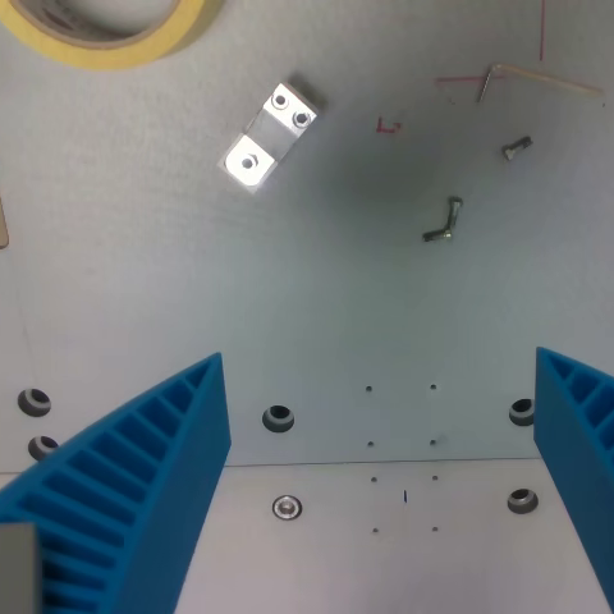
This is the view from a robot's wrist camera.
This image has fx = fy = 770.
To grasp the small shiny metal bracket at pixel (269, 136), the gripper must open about 0.7 in.
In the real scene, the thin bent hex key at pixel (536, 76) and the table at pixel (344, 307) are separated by 4.6 in, point to point.
